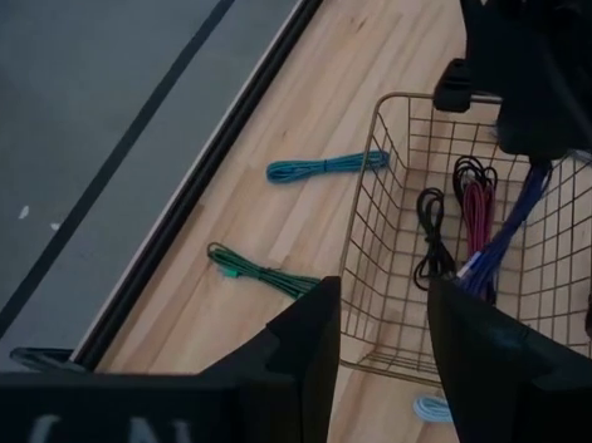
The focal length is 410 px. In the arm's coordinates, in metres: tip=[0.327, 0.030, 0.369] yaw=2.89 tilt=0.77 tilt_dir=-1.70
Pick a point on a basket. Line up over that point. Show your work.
Basket: at (544, 280)
Going straight down, the gripper lands at: (403, 382)
Gap right in the picture ≈ 0.167 m
Gap up in the picture ≈ 0.108 m
Picture right, in the arm's axes = (cos(yaw), sin(yaw)) = (cos(2.89), sin(2.89)) = (-0.969, 0.249)
Picture up, in the arm's axes = (-sin(yaw), cos(yaw)) = (-0.249, -0.969)
Move = gap right · picture right + gap up · picture up = 0.167 · (-0.969, 0.249) + 0.108 · (-0.249, -0.969) = (-0.189, -0.063) m
New position = tip + move = (0.327, 0.030) + (-0.189, -0.063) = (0.138, -0.033) m
Distance to move = √((-0.189)² + (-0.063)²) = 0.199 m
Lined up before the move (within 0.02 m)? 0.199 ≥ 0.02, so no
